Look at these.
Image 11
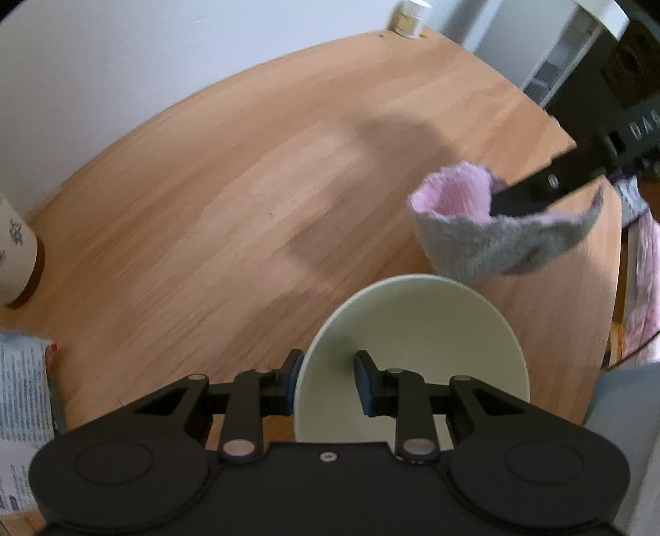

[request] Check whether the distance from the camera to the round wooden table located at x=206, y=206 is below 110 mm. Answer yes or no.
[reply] no
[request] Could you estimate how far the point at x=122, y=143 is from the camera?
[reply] roughly 226 mm
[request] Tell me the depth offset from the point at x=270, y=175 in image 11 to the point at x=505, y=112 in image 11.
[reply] roughly 124 mm
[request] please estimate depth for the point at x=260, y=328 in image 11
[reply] roughly 196 mm
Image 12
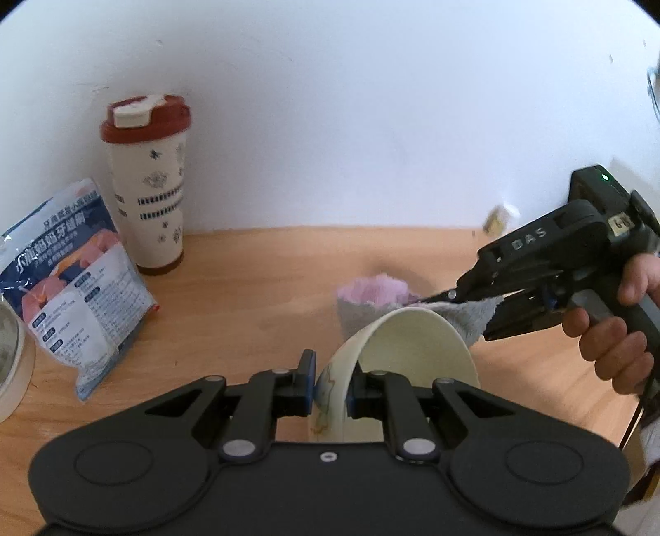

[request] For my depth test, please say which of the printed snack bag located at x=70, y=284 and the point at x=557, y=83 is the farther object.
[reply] the point at x=557, y=83
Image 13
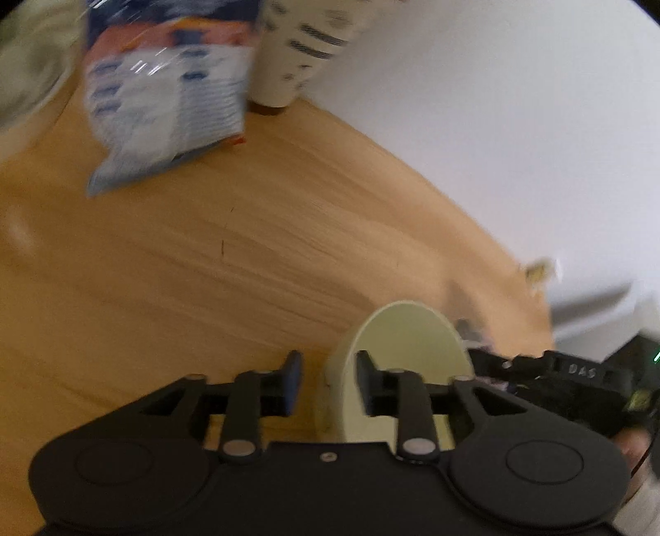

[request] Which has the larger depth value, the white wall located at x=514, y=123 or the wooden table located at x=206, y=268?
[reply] the white wall
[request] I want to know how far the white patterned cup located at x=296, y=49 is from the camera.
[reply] roughly 202 mm
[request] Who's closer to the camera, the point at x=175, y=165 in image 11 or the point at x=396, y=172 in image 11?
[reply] the point at x=175, y=165 in image 11
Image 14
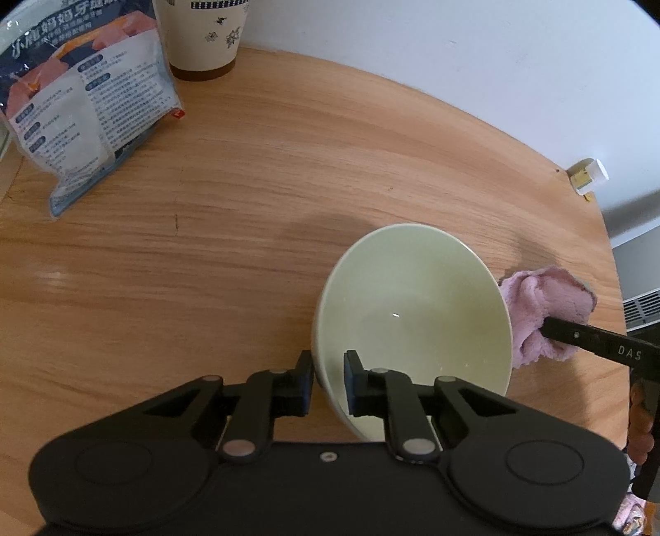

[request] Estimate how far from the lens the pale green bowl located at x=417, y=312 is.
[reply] roughly 186 mm
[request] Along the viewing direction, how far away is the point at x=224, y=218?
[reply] roughly 203 mm
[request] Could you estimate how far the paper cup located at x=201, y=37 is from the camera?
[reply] roughly 181 mm
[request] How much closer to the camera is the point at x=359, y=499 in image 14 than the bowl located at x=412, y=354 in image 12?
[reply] 130 mm
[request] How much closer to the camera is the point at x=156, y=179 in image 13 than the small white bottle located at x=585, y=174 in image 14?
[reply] 195 mm
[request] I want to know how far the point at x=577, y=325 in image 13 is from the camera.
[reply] roughly 710 mm
